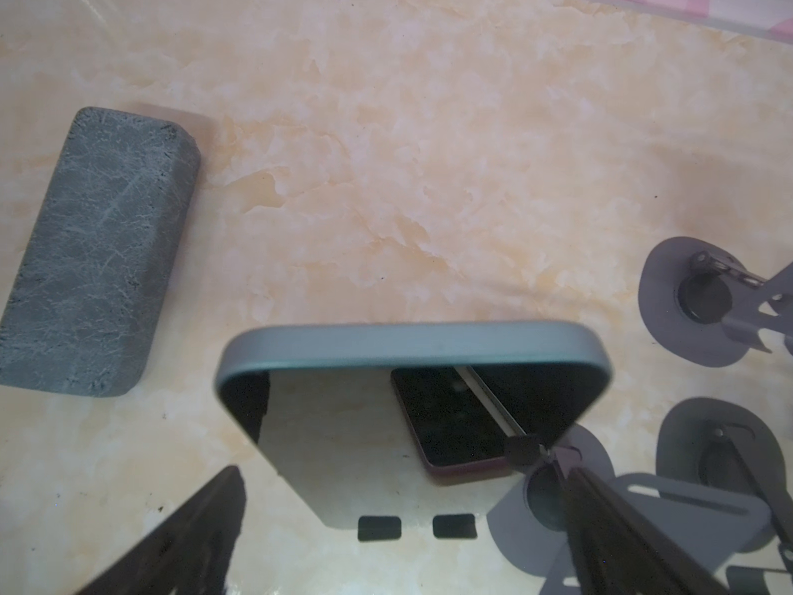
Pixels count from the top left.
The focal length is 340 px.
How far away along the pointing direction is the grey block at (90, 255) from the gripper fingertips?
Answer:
Roughly 0.123m ahead of the tips.
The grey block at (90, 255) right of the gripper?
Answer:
No
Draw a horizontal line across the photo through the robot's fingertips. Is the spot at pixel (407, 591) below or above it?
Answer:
The spot at pixel (407, 591) appears below the robot's fingertips in the photo.
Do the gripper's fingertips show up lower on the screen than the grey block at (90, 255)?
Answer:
Yes.
